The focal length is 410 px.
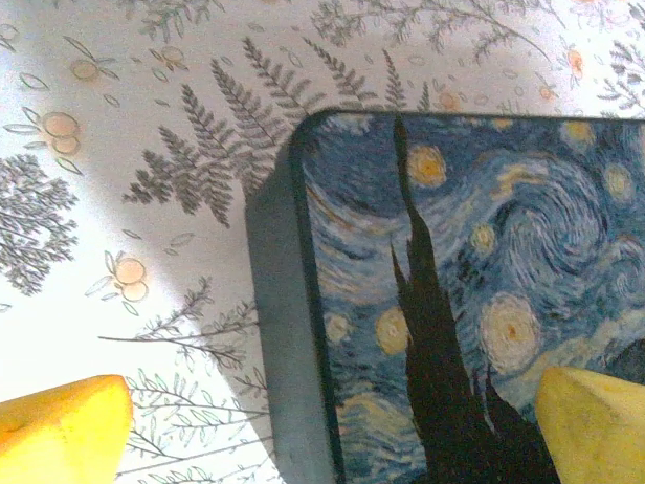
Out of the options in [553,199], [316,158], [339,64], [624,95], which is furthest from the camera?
[624,95]

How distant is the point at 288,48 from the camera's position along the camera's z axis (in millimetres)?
191

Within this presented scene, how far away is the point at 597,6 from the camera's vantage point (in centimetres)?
28.7

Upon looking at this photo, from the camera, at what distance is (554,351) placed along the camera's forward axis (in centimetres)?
12.5

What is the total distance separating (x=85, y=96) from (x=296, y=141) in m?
0.105

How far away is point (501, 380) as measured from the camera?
116 millimetres

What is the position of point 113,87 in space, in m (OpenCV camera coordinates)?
(-0.083, -0.061, 0.160)

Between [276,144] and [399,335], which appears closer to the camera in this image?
[399,335]

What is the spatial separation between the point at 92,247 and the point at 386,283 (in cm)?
11.1

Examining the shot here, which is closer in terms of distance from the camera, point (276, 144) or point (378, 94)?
point (276, 144)

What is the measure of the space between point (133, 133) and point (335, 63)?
0.101 metres

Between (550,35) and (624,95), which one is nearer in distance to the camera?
(550,35)

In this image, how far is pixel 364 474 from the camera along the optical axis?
0.099 meters

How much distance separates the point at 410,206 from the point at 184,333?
0.329 ft

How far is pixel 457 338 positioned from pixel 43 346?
0.450 ft

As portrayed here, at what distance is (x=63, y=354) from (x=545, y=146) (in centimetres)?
18.0

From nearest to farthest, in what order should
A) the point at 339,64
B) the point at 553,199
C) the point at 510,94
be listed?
the point at 553,199
the point at 339,64
the point at 510,94

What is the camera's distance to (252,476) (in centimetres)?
15.9

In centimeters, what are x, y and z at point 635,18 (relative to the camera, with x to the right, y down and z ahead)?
(23.4, -16.7, 30.1)

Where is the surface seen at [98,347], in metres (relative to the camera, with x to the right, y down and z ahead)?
(-0.081, 0.038, 0.146)

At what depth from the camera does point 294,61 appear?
192 mm

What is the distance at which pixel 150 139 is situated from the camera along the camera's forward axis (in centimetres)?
16.3

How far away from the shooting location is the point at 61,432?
66 mm
